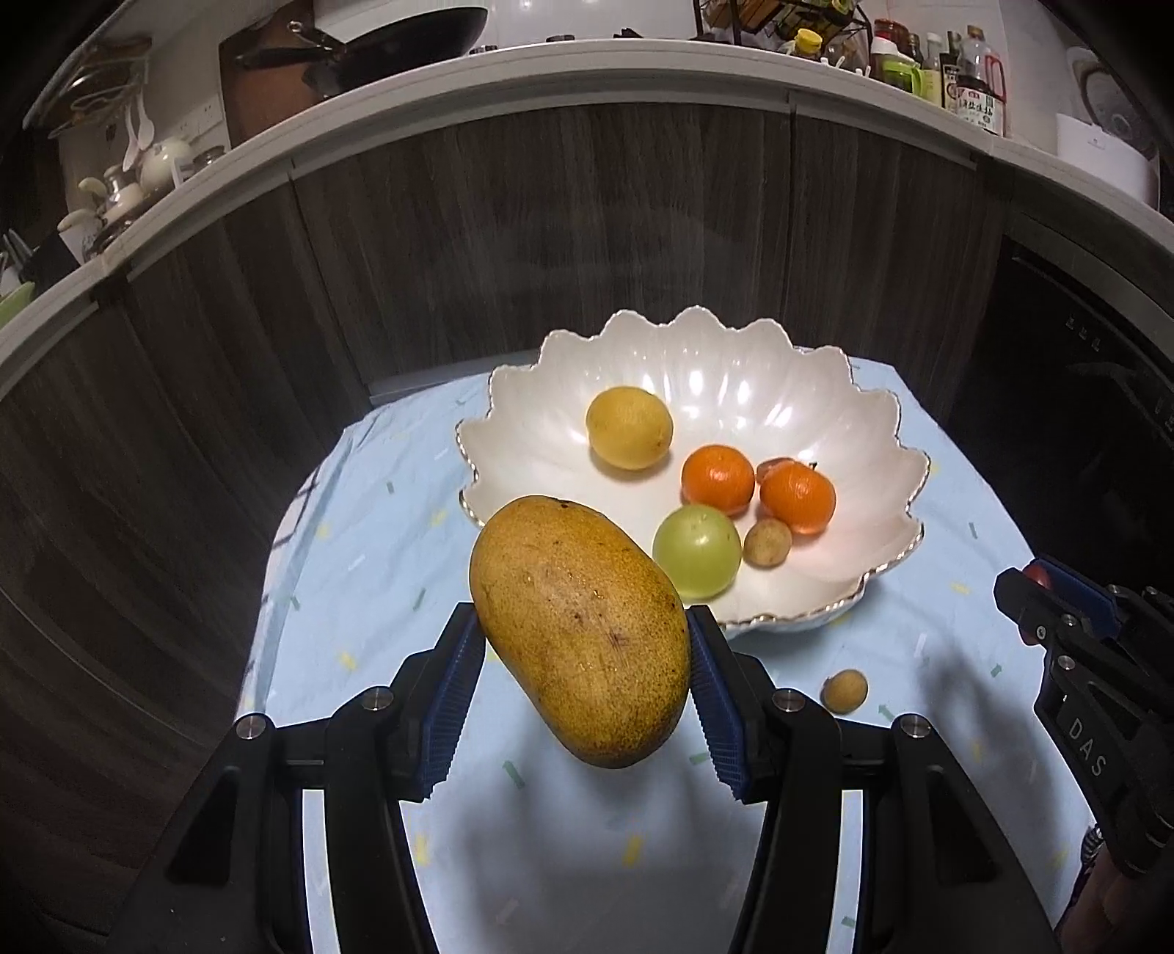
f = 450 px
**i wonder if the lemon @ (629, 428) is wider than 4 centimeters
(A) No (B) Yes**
(B)

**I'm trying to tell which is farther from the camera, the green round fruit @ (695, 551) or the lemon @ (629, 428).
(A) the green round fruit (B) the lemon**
(B)

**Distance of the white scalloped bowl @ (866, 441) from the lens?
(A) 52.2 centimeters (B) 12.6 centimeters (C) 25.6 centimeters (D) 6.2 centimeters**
(C)

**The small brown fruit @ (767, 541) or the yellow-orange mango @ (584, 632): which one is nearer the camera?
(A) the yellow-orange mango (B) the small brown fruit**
(A)

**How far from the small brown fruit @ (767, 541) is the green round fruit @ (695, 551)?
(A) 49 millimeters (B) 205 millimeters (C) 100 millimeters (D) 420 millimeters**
(A)

